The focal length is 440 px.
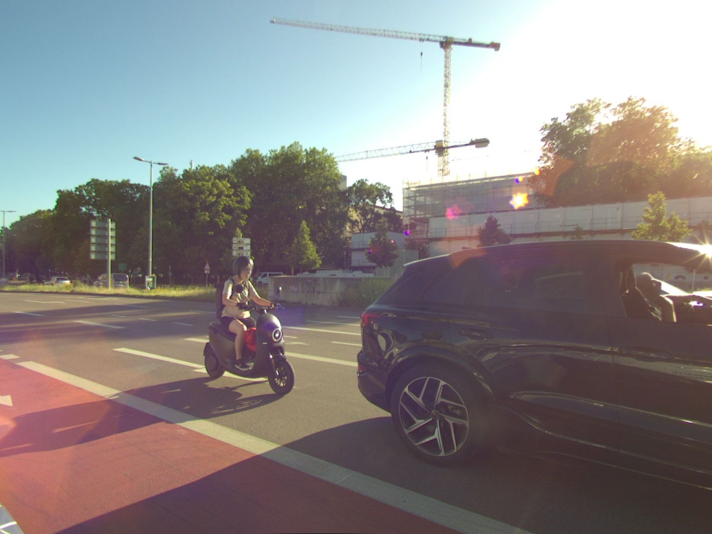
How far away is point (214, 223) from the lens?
2362 inches

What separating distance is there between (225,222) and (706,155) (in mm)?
56718

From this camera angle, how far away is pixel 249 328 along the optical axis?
573cm

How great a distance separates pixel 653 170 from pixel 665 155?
22.8 ft

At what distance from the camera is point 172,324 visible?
1250 cm

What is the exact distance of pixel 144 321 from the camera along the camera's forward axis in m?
13.5

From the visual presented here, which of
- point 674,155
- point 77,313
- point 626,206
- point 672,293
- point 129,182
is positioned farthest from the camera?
point 129,182

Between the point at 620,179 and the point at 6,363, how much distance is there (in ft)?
186

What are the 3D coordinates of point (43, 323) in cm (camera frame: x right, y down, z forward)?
(-970, 169, 1307)

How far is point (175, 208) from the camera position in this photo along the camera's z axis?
58674 mm

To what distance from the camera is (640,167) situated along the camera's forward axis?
160 ft

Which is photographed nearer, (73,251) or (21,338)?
(21,338)

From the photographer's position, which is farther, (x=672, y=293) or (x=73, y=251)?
(x=73, y=251)

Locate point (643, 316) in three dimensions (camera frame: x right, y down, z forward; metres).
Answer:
(1.70, 0.29, 2.78)

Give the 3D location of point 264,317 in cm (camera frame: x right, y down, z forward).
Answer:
(-114, 61, 543)

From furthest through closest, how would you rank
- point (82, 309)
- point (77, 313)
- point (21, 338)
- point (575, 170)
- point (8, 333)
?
point (575, 170) > point (82, 309) > point (77, 313) > point (8, 333) > point (21, 338)

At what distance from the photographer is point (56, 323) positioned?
42.7 feet

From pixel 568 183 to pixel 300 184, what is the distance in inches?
1647

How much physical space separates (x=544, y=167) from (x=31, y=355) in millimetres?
64308

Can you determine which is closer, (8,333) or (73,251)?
(8,333)

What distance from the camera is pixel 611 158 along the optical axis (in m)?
49.8

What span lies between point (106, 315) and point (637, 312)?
54.1 feet

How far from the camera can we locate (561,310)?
118 inches
